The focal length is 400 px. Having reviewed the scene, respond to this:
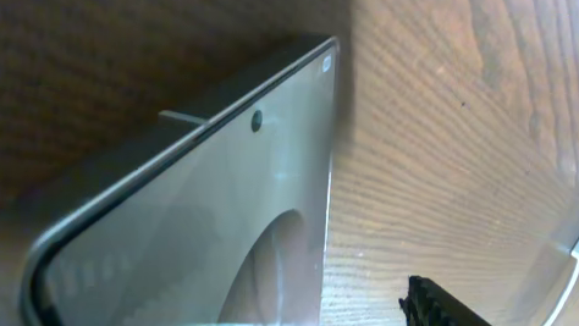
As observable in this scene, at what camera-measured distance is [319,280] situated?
13.5cm

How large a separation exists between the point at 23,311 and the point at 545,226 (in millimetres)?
406

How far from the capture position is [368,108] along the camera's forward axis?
11.9 cm

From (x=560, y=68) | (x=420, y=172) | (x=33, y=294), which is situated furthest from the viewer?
(x=560, y=68)

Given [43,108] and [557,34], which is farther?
[557,34]

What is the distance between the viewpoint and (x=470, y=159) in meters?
0.18

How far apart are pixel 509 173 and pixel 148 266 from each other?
222 mm

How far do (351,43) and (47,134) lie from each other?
7.3 cm

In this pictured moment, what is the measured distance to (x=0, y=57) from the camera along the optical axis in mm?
59

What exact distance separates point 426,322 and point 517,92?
14.3 cm

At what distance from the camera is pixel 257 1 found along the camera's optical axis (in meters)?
0.08

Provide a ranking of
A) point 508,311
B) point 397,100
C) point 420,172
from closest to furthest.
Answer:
point 397,100, point 420,172, point 508,311

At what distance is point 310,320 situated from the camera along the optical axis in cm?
14.1

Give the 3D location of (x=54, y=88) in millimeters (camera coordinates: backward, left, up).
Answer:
(-65, 39, 12)

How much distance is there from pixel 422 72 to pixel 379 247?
0.07 m

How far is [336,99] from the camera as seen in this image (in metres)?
0.11

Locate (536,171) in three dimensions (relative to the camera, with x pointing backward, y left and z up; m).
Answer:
(-0.262, -0.166, -0.006)

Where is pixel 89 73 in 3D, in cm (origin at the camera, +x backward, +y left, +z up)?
(-6.8, 3.4, 1.5)

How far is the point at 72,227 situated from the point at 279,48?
56 millimetres

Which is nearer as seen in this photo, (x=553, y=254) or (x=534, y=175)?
(x=534, y=175)

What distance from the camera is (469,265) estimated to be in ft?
0.84

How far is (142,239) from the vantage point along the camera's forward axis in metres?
0.07

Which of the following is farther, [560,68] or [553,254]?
[553,254]
